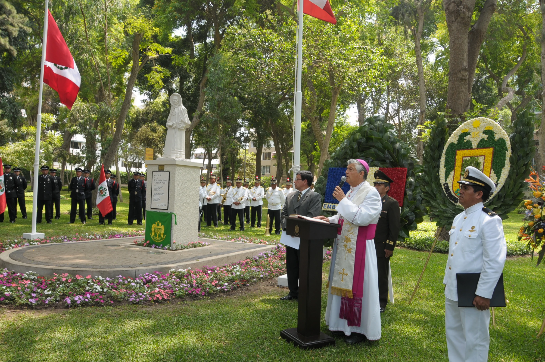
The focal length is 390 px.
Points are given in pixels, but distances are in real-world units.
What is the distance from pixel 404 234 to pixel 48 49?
365 inches

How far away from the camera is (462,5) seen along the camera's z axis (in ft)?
34.7

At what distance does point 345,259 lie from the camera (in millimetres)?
4324

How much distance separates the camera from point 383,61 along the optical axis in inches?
701

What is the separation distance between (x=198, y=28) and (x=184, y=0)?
2941 millimetres

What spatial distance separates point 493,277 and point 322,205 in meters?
3.68

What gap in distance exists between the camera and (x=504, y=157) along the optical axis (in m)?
5.41

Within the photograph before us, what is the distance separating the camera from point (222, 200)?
1589cm

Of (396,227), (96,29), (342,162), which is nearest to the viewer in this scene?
(396,227)

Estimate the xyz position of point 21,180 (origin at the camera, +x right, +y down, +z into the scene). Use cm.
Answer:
(-924, 0, 1447)

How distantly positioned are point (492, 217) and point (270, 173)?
6960 centimetres

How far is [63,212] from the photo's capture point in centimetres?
1811

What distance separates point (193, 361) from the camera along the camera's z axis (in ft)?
12.2

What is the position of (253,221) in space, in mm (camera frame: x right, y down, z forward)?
(-782, 1674, 16203)

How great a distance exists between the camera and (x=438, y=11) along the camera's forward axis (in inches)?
902

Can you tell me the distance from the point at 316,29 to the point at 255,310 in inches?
567

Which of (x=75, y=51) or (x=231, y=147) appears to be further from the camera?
(x=231, y=147)

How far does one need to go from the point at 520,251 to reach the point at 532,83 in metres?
18.3

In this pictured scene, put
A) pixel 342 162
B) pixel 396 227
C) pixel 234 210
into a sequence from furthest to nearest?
pixel 234 210 → pixel 342 162 → pixel 396 227

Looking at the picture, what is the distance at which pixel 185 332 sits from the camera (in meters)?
4.43

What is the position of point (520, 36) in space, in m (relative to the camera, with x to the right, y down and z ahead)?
(15.39, -8.97, 24.44)

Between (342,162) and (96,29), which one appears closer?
(342,162)

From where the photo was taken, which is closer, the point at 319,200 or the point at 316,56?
the point at 319,200
